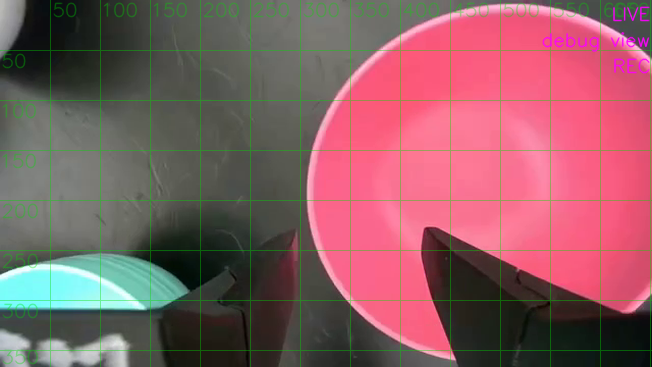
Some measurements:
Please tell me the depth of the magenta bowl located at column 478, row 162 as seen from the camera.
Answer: approx. 19.4cm
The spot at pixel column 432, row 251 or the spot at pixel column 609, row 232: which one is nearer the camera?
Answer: the spot at pixel column 432, row 251
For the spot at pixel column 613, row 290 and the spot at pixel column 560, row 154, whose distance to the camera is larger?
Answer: the spot at pixel column 560, row 154
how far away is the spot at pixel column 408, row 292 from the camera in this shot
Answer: approx. 16.8cm
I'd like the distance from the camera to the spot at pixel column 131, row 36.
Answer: approx. 22.0cm
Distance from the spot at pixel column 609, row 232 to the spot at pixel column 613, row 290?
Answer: approx. 2.4cm
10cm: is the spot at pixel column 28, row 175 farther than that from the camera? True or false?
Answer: true
